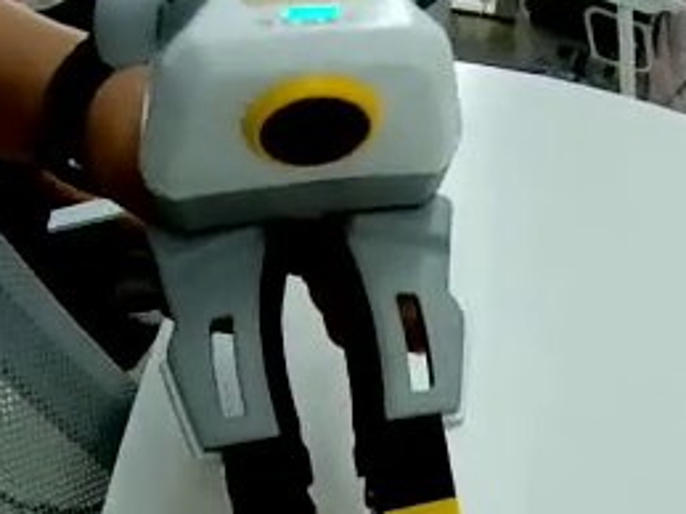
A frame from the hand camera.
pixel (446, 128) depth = 12.2 centimetres.
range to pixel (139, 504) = 22.7 centimetres.
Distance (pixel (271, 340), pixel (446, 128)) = 7.1 centimetres.
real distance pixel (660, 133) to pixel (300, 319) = 50.4 centimetres.
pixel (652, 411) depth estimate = 27.2 centimetres.
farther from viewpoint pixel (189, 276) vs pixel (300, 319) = Pixel (300, 319).
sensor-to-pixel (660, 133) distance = 57.3 centimetres.
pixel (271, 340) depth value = 14.8 centimetres.
